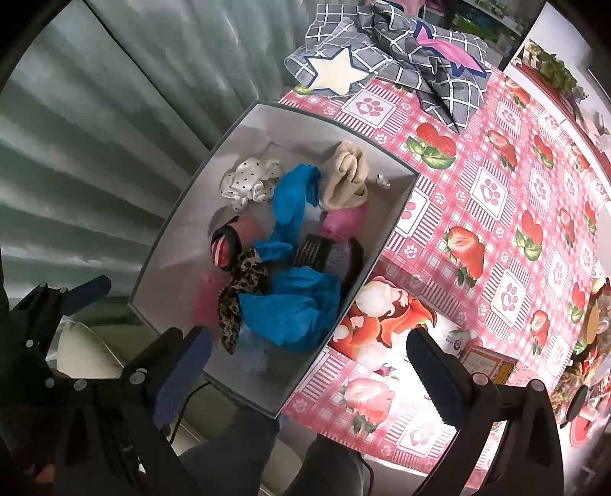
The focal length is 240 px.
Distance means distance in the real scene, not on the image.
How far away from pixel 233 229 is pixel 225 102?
691mm

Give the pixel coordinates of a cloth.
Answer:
[400,57]

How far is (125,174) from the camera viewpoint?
0.495 meters

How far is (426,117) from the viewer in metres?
0.314

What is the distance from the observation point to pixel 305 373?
19.3cm

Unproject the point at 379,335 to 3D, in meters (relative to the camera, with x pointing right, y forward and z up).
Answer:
(0.073, 0.224, -0.076)

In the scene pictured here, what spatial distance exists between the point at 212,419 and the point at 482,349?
727 millimetres

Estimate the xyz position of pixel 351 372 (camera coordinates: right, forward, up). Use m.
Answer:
(0.059, 0.286, -0.150)

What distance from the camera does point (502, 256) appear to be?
283 millimetres

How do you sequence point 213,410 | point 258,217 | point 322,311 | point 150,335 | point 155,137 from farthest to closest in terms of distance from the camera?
point 150,335
point 213,410
point 155,137
point 258,217
point 322,311

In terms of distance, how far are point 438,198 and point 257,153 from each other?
27.2cm

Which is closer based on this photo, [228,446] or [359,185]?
[359,185]

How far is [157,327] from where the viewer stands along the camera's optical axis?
0.214 meters

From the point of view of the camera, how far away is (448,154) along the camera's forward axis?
30.4cm

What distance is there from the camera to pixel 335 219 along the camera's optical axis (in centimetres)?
28.5

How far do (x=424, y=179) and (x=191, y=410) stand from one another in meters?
0.805

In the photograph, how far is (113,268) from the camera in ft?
2.053

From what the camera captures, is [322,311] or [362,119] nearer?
[322,311]
